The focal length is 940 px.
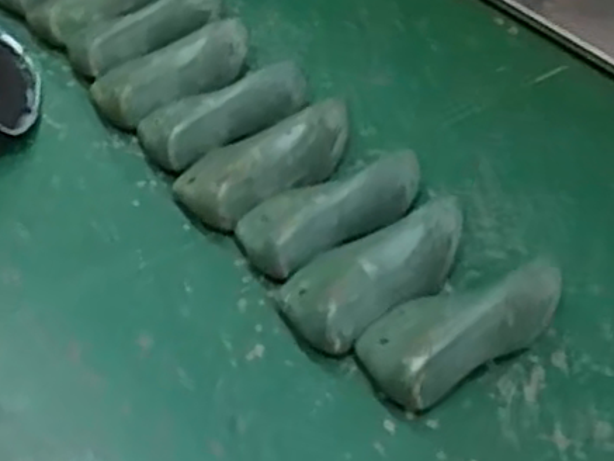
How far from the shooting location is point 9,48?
95.2 cm

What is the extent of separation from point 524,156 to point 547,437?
0.31 metres

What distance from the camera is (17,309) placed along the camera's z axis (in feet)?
2.46

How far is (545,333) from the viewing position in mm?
785

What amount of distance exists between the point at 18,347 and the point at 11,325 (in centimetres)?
2.3

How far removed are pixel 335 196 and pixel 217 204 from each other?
0.336 ft

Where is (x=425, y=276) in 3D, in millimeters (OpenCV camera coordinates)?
(93, 36, 785)

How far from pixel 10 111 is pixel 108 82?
0.10m

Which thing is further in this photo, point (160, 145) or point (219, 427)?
point (160, 145)

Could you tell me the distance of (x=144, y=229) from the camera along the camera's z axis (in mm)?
829

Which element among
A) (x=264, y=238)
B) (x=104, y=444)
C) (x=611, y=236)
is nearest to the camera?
(x=104, y=444)

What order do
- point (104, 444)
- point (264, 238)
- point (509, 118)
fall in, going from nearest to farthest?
point (104, 444) < point (264, 238) < point (509, 118)

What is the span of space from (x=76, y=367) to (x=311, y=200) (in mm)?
241

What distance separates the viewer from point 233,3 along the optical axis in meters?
1.07

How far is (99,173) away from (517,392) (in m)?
0.41

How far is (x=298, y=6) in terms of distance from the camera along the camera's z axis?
1155 mm

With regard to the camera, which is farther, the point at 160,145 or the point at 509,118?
the point at 509,118

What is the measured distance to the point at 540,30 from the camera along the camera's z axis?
43.44 inches

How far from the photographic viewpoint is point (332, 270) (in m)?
0.78

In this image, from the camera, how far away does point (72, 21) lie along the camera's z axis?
96.4 cm

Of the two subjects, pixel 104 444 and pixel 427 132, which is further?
pixel 427 132

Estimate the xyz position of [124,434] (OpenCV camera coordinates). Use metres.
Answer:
(-0.135, 0.151, 0.700)

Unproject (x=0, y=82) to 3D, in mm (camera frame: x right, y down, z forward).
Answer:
(-311, -150, 919)
